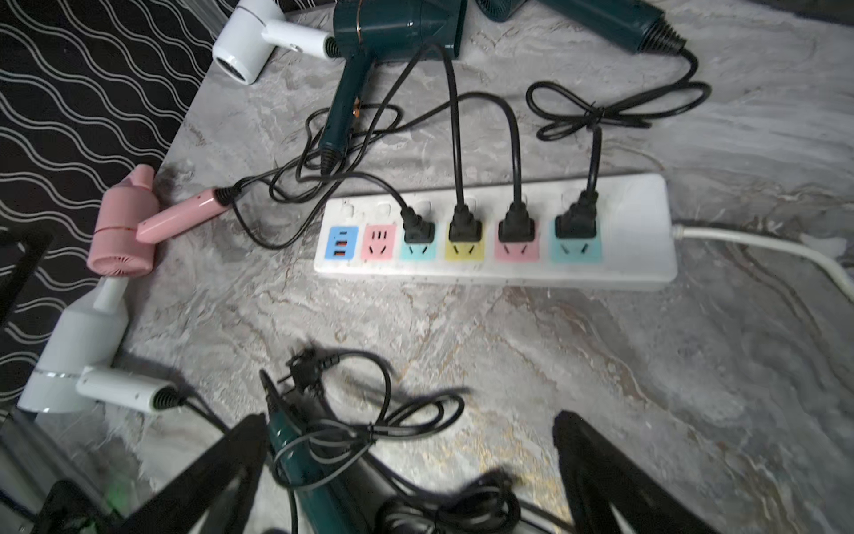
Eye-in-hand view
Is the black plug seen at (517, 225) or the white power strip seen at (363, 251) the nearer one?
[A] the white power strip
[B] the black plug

[B]

